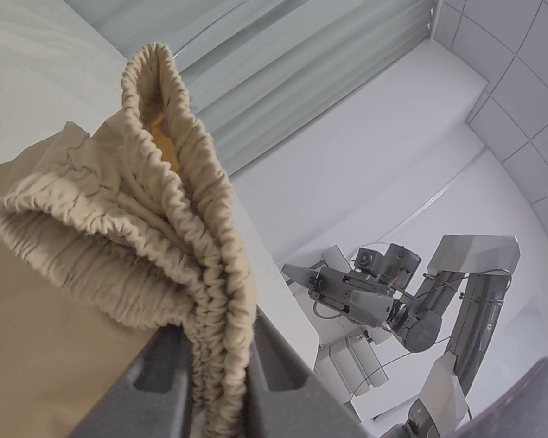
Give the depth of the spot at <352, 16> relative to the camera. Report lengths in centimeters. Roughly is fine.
About 130 cm.
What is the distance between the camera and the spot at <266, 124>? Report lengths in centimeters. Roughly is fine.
About 188 cm.
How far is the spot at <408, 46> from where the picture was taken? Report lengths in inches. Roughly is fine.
About 78 in.
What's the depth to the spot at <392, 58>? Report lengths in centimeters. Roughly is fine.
About 200 cm.
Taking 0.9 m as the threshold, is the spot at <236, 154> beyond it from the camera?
Yes.
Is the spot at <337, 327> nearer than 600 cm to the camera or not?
Yes.
